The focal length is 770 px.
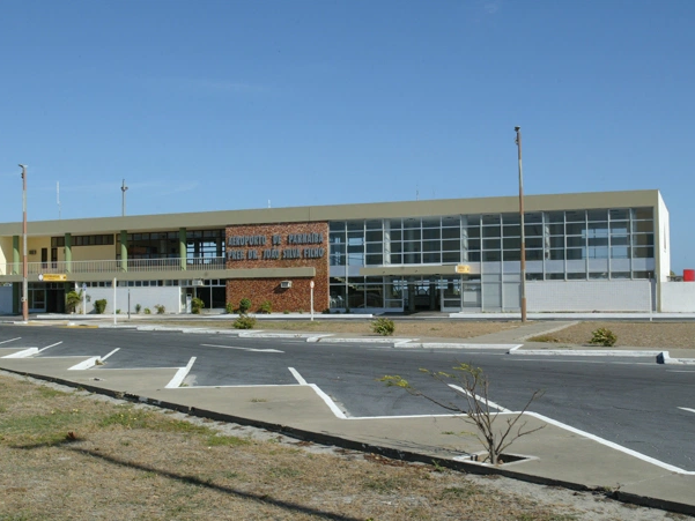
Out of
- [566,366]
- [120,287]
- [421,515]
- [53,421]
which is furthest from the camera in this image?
[120,287]

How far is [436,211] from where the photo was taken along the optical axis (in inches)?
2101

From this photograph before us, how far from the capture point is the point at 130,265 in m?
64.8

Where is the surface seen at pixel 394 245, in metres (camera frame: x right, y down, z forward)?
(3.39, -1.07, 55.19)

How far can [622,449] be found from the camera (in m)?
8.51

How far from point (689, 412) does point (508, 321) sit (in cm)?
2884

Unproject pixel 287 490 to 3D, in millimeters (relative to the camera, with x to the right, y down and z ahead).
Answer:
(-535, 2049, 6871)

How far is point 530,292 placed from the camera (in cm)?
5031

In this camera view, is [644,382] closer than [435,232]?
Yes

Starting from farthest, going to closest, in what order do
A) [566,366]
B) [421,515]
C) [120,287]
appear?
[120,287] → [566,366] → [421,515]

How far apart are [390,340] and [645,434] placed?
1672 centimetres

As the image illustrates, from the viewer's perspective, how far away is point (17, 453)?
8500mm

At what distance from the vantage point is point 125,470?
7.63 meters

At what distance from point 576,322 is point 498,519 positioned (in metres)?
32.9

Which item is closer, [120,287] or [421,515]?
[421,515]

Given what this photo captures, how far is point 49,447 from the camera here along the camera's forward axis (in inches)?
347

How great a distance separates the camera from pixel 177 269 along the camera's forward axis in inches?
2393

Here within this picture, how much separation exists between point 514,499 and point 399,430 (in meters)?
3.31

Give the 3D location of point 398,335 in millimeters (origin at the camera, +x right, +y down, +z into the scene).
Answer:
(1921, 2837, 29125)

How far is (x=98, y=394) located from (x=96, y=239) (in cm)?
5603

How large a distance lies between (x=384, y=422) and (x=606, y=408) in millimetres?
3614

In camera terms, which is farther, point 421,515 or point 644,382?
point 644,382

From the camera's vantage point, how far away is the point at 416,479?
7246mm
